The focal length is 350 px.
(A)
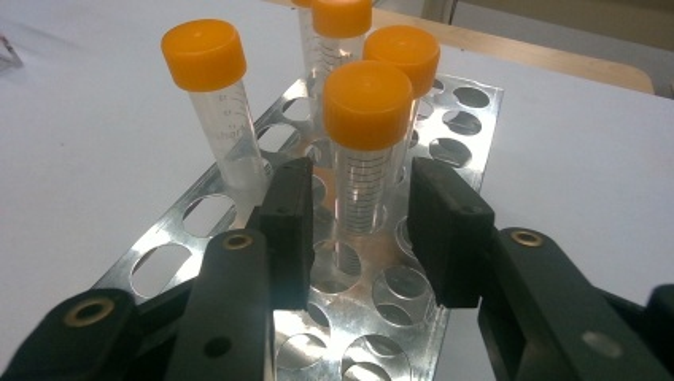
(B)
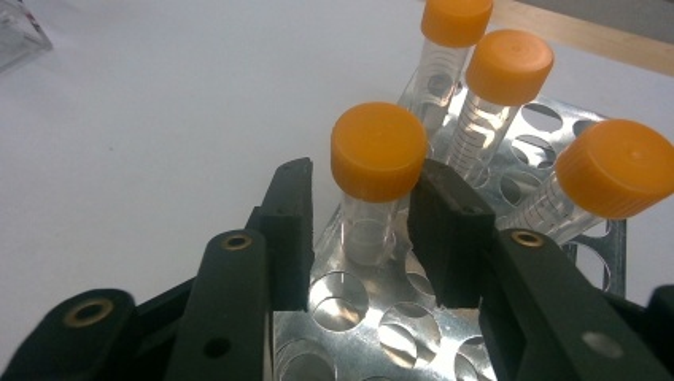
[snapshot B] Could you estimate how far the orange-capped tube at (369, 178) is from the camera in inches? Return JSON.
{"answer_in": 2.8}

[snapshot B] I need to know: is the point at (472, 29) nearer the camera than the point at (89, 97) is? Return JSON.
{"answer": true}

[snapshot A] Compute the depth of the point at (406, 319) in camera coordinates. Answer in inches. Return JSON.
{"answer_in": 3.9}

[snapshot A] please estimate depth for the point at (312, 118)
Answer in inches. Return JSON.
{"answer_in": 6.2}

